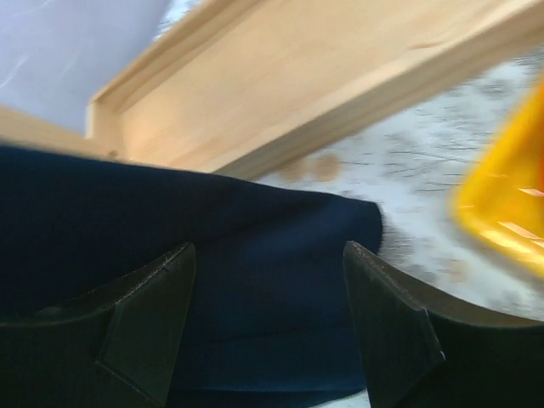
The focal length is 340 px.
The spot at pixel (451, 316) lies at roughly 7.0 cm from the camera.
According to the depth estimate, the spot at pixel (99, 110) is 52.1 cm from the camera.
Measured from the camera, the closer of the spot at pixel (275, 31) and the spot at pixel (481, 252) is the spot at pixel (481, 252).
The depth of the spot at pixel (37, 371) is 5.5 cm.
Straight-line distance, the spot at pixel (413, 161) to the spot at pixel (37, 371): 28.1 cm.
